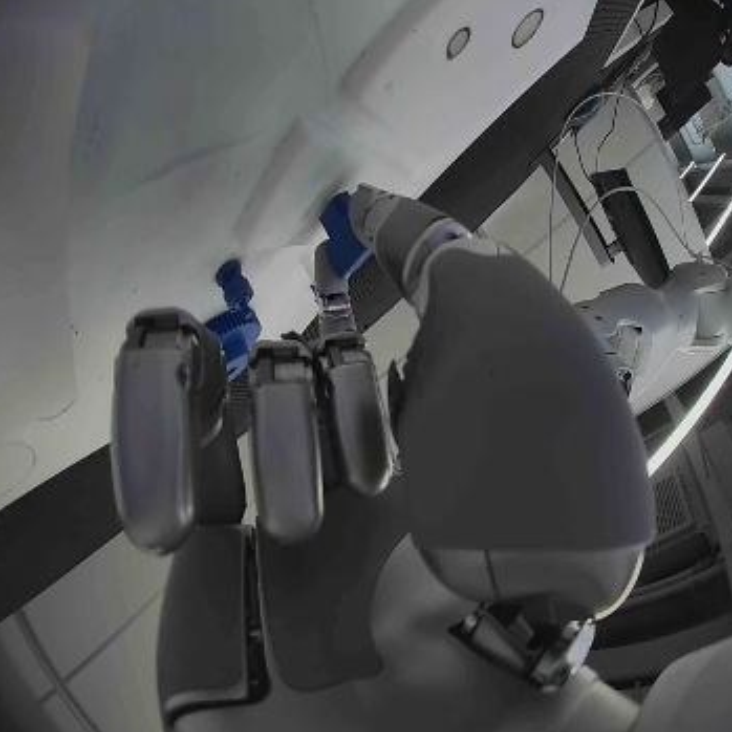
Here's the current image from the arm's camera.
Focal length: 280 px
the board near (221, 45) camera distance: 1.7 inches
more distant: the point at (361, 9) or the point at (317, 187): the point at (317, 187)
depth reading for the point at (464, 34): 2.9 inches
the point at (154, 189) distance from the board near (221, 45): 1.5 inches
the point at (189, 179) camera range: 2.8 inches
